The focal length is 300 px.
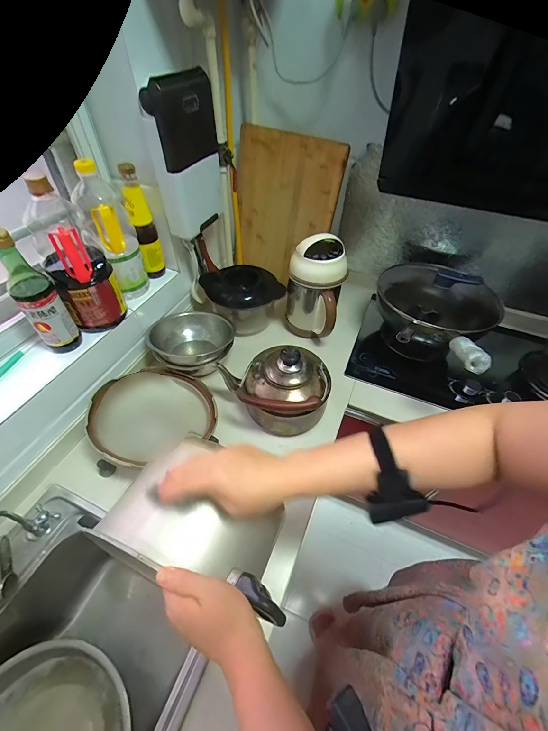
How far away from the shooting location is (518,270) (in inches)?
36.21

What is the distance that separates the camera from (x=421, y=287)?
93.3 centimetres

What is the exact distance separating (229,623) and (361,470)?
0.202 meters

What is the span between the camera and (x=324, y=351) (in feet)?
3.079

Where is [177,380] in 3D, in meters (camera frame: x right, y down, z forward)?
(-0.253, 0.040, 0.779)

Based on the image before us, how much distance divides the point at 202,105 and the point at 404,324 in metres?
0.703

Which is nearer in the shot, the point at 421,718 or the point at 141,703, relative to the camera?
the point at 421,718

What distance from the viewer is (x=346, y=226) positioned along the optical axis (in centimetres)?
108.0

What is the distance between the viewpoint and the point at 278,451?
2.345 feet

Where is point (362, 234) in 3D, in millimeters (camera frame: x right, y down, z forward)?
(319, -470, 1072)

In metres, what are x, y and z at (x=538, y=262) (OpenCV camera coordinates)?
(0.771, -0.299, 0.872)

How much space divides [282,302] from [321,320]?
0.138 meters

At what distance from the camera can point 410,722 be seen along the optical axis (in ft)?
1.001

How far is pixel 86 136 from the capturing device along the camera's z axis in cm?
65.0

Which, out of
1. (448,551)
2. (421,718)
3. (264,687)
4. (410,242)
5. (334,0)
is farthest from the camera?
(448,551)

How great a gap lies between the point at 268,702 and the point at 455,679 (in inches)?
6.59

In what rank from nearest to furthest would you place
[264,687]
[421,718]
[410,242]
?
[264,687] → [421,718] → [410,242]

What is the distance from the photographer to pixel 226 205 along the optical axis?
902mm

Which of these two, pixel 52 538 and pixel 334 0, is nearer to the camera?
pixel 52 538

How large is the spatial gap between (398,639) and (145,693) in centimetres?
57.4

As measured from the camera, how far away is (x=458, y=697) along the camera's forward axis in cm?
25.6

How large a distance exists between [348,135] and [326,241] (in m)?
0.444

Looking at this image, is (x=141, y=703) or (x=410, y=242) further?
(x=410, y=242)
